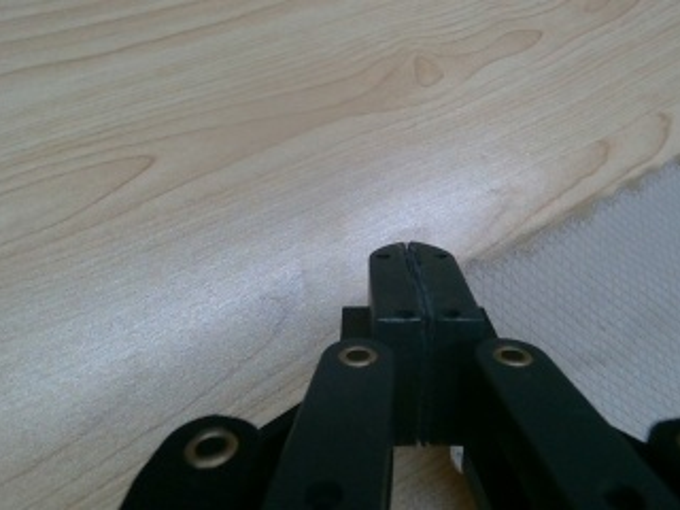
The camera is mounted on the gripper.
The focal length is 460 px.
Okay, how far behind the spot at column 421, row 477 does the cloth at pixel column 676, row 266 sit?
A. 38 mm B. 18 mm
A
Distance of the spot at column 341, row 226 from the lens?
A. 317 mm B. 675 mm C. 1436 mm D. 149 mm
D
closer one? the spot at column 215, row 298 / the spot at column 451, row 173
A. the spot at column 451, row 173 B. the spot at column 215, row 298
B
